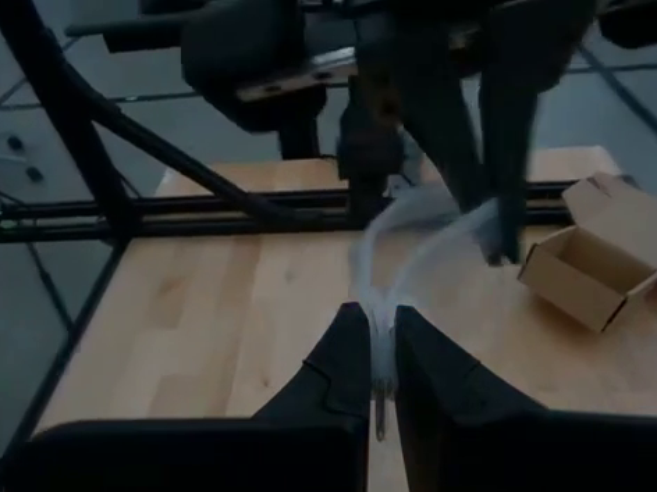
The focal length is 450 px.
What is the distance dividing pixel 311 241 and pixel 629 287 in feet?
1.290

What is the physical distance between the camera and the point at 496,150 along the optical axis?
5.57 inches

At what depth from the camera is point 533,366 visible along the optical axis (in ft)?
1.561

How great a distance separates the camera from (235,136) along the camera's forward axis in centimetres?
220.9

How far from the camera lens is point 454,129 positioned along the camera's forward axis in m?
0.144

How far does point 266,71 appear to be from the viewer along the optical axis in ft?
0.491

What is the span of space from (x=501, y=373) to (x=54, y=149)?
7.903 feet

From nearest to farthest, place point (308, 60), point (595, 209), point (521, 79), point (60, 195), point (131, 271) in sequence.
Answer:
point (521, 79) → point (308, 60) → point (595, 209) → point (131, 271) → point (60, 195)

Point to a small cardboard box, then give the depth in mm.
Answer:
(604, 255), 527 mm

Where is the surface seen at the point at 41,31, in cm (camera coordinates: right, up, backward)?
(-30.4, 22.7, -47.6)

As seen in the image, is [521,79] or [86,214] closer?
[521,79]

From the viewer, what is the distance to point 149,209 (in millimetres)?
691

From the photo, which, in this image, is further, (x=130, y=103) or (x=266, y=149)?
(x=130, y=103)

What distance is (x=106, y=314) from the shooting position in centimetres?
57.5

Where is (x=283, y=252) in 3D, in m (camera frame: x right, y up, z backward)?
(-0.063, -0.009, -0.629)

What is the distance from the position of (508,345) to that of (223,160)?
5.844ft

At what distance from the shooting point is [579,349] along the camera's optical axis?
485 millimetres

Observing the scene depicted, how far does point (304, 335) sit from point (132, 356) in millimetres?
202
